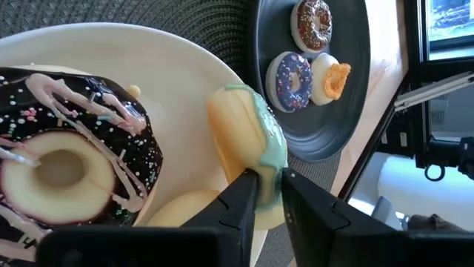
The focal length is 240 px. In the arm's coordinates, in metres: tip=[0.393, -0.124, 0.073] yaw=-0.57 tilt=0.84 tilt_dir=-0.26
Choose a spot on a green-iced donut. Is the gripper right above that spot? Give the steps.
Green-iced donut: at (252, 151)
Going straight down, the gripper lands at: (182, 157)
Gap right in the image ≈ -0.008 m, ignoring height (the point only appears right of the landing spot because of the viewpoint)
Gap up in the image ≈ 0.013 m
Image right, in the arm's axes = (cos(yaw), sin(yaw)) = (cos(-0.57), sin(-0.57)) = (0.842, -0.540)
Image up, in the arm's axes = (-sin(yaw), cos(yaw)) = (0.540, 0.842)
Move = gap right × image right + gap up × image up = -0.008 × (0.842, -0.540) + 0.013 × (0.540, 0.842) = (0.000, 0.015) m
New position = tip + move = (0.393, -0.124) + (0.000, 0.015) = (0.393, -0.109) m
Distance to move = √(0.000² + 0.015²) = 0.015 m
Lined up (within 0.02 m)? 0.015 < 0.02, so yes
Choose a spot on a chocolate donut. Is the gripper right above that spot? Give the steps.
Chocolate donut: at (67, 160)
Going straight down, the gripper lands at: (182, 157)
Gap right in the image ≈ -0.065 m
Gap up in the image ≈ 0.012 m
Image right, in the arm's axes = (cos(yaw), sin(yaw)) = (cos(-0.57), sin(-0.57)) = (0.842, -0.540)
Image up, in the arm's axes = (-sin(yaw), cos(yaw)) = (0.540, 0.842)
Move = gap right × image right + gap up × image up = -0.065 × (0.842, -0.540) + 0.012 × (0.540, 0.842) = (-0.048, 0.045) m
New position = tip + move = (0.393, -0.124) + (-0.048, 0.045) = (0.345, -0.079) m
Distance to move = √((-0.048)² + 0.045²) = 0.066 m
Lined up (within 0.02 m)? 0.066 ≥ 0.02, so no
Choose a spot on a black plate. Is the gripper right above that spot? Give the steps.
Black plate: at (364, 67)
Going straight down, the gripper lands at: (182, 157)
Gap right in the image ≈ 0.226 m
Gap up in the image ≈ 0.078 m
Image right, in the arm's axes = (cos(yaw), sin(yaw)) = (cos(-0.57), sin(-0.57)) = (0.842, -0.540)
Image up, in the arm's axes = (-sin(yaw), cos(yaw)) = (0.540, 0.842)
Move = gap right × image right + gap up × image up = 0.226 × (0.842, -0.540) + 0.078 × (0.540, 0.842) = (0.232, -0.056) m
New position = tip + move = (0.393, -0.124) + (0.232, -0.056) = (0.625, -0.180) m
Distance to move = √(0.232² + (-0.056)²) = 0.239 m
Lined up (within 0.02 m)? 0.239 ≥ 0.02, so no
